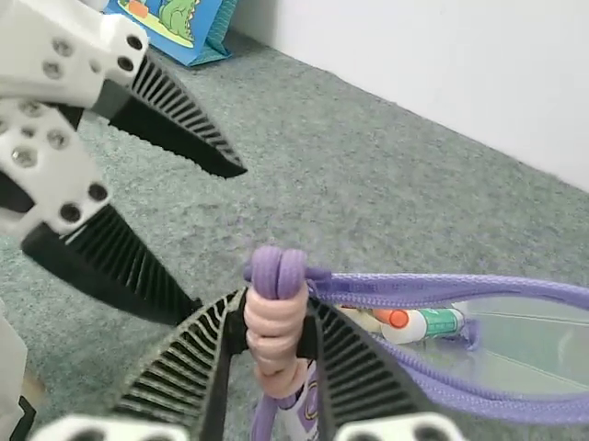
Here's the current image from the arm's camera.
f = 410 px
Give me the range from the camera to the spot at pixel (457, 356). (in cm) 31.2 centimetres
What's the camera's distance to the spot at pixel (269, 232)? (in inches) 14.9 inches
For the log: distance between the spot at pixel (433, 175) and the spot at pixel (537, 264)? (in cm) 14.0 centimetres
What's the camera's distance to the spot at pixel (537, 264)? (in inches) 15.4 inches
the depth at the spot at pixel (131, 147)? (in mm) 441 millimetres
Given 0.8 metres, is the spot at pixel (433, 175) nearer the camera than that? yes
